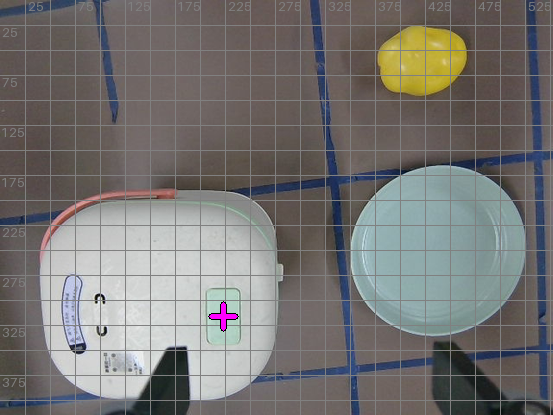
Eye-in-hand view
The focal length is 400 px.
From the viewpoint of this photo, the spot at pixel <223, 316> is 30.2 cm away.
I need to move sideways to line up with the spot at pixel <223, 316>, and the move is 5.4 cm to the left.
